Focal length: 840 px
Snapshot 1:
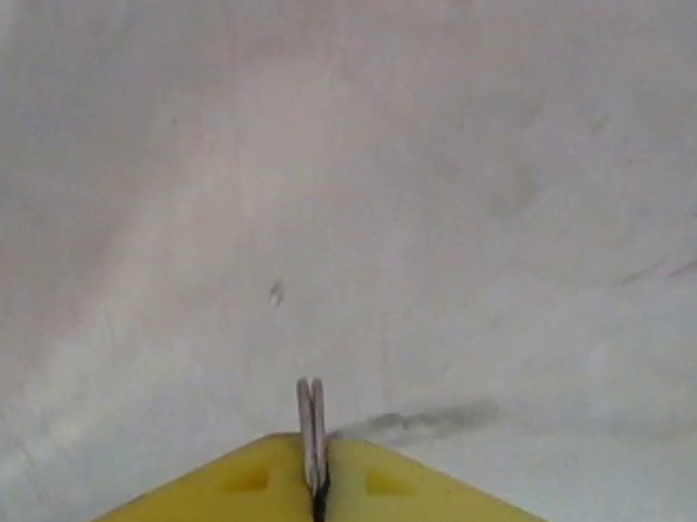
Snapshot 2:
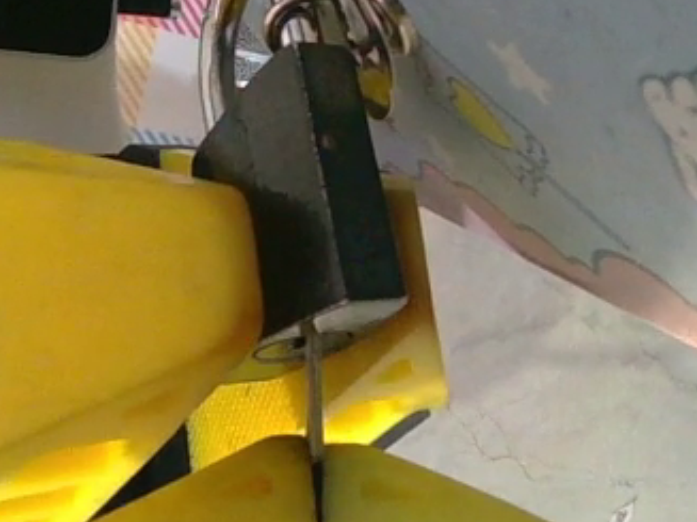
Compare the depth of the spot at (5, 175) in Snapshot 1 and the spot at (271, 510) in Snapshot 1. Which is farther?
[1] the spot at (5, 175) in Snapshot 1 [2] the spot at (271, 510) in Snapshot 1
[1]

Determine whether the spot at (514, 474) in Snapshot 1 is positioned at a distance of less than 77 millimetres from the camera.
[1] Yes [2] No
[2]

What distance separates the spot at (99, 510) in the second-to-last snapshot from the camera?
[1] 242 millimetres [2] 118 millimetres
[1]

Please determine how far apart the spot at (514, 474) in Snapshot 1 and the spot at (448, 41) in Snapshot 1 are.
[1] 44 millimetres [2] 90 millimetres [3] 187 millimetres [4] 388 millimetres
[2]

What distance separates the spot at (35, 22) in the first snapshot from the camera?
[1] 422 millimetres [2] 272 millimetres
[2]

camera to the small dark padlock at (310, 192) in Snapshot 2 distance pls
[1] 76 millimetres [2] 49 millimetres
[1]

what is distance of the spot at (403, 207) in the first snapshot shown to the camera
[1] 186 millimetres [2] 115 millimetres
[1]

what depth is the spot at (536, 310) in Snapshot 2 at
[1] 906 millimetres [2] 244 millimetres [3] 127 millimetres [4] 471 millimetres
[2]

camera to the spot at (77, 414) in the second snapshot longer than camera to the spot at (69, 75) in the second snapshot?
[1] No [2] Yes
[1]

